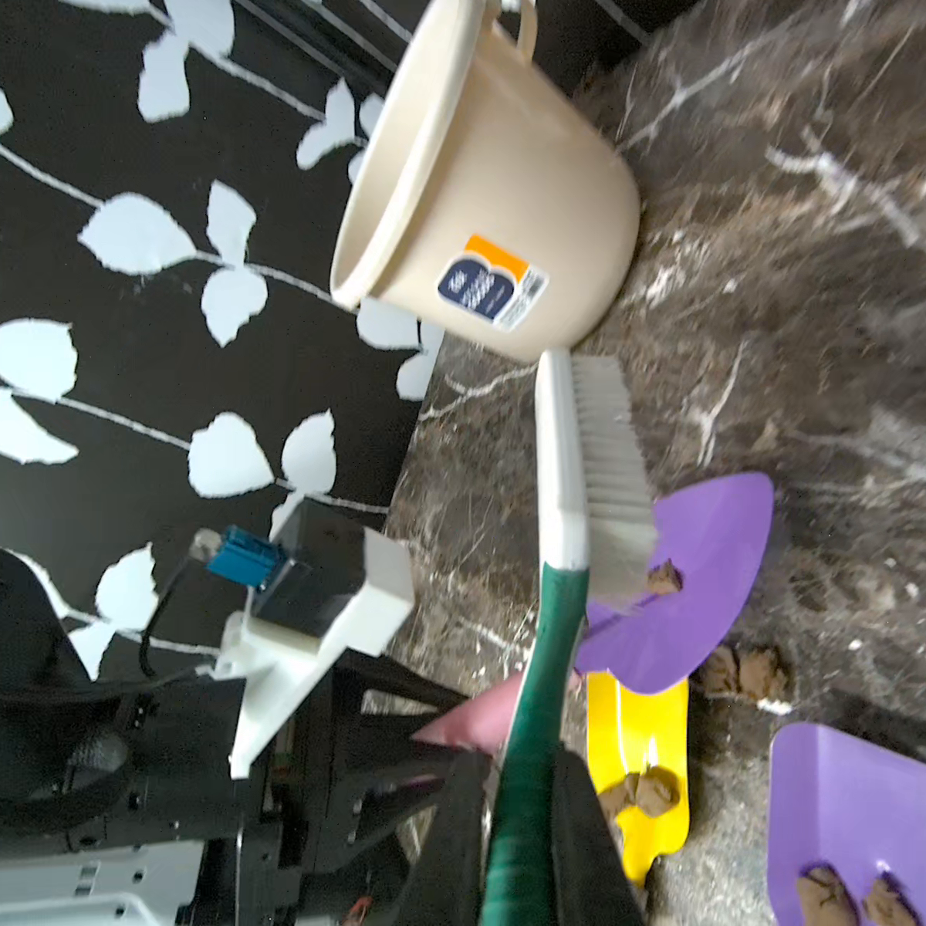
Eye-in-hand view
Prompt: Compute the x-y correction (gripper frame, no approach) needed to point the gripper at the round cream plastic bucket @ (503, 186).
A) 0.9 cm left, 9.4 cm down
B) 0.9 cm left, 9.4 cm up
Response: B)

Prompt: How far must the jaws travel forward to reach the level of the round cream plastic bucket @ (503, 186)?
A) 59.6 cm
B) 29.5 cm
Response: B)

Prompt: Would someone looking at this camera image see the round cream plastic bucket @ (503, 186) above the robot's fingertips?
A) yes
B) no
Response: A)

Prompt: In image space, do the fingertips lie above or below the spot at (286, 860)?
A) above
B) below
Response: A)

